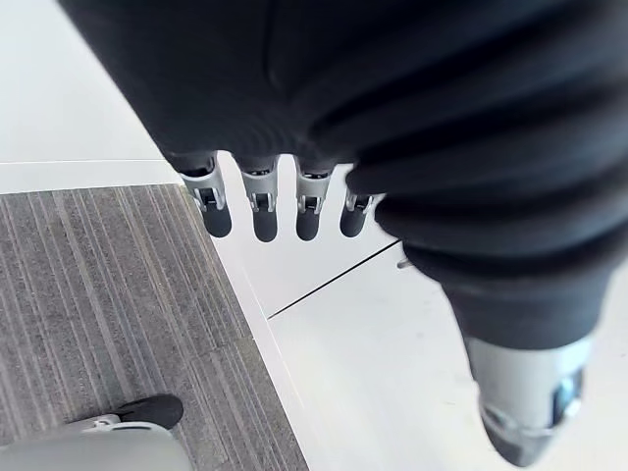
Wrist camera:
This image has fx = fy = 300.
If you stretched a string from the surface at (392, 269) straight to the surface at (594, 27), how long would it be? 31.5 cm
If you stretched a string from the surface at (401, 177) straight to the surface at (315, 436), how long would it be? 68.6 cm
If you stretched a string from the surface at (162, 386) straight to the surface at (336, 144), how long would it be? 61.2 cm
